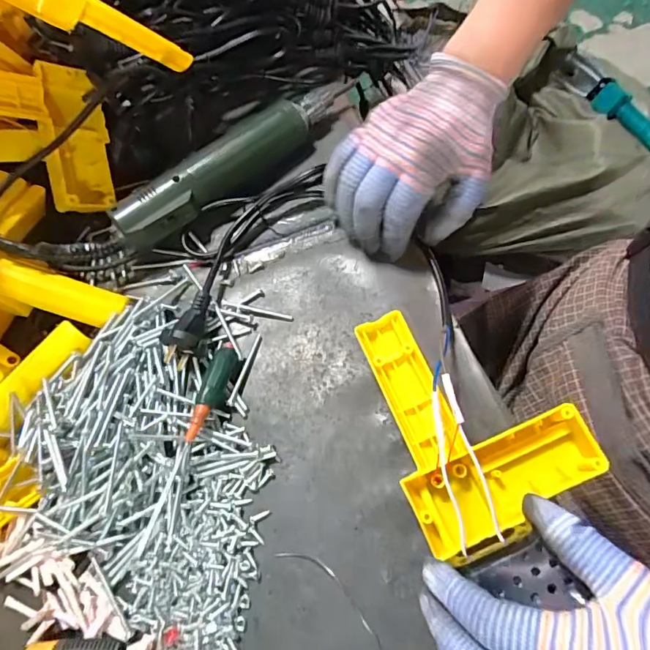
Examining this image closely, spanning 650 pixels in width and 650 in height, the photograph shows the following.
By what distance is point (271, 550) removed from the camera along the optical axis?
0.301m

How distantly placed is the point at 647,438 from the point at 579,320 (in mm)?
111

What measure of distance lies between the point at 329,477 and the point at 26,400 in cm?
22.5

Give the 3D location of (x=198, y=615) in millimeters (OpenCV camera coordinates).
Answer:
(-76, 174, 283)

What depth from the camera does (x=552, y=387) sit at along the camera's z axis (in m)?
0.404

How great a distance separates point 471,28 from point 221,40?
0.738ft

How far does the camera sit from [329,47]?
467 millimetres

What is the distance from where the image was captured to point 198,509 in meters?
0.309

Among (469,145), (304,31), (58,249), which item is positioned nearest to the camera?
(469,145)

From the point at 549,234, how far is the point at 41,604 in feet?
3.466

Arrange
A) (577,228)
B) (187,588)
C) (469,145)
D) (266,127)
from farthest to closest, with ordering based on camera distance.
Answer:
1. (577,228)
2. (266,127)
3. (469,145)
4. (187,588)

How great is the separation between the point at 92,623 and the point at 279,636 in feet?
0.383

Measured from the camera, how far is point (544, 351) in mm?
415

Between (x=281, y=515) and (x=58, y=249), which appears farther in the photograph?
(x=58, y=249)

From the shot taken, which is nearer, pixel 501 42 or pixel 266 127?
pixel 501 42

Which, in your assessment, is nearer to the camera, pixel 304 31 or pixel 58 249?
pixel 58 249

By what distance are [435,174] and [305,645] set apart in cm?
30.6

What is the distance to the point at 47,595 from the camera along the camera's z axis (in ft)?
0.991

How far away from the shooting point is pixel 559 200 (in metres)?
0.973

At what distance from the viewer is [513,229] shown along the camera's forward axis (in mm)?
1035

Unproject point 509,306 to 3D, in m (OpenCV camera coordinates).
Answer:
(0.189, -0.019, 0.483)

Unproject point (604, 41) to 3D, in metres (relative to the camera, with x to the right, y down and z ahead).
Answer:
(0.876, -0.888, 1.479)

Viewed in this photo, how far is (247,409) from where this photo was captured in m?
0.338
